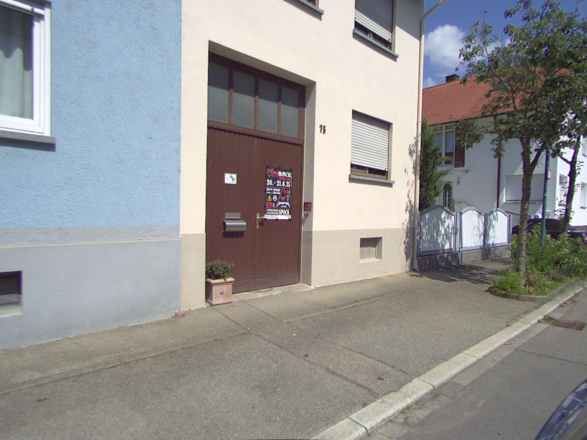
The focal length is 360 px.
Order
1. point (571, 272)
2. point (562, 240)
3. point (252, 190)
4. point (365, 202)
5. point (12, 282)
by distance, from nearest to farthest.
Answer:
point (12, 282)
point (252, 190)
point (365, 202)
point (571, 272)
point (562, 240)

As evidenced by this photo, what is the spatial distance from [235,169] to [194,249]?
141 centimetres

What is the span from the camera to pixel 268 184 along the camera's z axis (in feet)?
19.8

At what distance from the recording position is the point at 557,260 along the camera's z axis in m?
9.09

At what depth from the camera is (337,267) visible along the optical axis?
22.7ft

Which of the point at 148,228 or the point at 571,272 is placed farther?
the point at 571,272

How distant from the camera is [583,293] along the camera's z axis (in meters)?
7.37

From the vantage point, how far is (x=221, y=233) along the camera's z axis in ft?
17.8

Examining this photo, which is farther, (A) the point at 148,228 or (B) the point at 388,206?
(B) the point at 388,206

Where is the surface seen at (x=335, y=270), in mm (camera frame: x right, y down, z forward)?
(792, 904, 6885)

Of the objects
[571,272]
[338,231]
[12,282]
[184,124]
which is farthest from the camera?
[571,272]

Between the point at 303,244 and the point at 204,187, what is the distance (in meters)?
2.20

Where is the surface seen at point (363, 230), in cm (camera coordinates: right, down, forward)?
(143, 21, 747)

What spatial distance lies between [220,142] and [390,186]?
4270mm

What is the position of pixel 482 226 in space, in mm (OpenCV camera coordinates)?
(5954, 177, 11628)

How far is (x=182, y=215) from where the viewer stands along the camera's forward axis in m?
4.72

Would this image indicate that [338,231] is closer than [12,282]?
No

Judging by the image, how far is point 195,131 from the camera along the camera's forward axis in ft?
15.8

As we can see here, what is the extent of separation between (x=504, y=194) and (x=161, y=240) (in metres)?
18.2

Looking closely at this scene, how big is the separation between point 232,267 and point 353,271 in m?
2.95

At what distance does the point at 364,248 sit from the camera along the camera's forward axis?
7713mm

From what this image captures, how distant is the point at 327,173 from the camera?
21.9 ft

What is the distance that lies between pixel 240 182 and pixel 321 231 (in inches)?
70.8
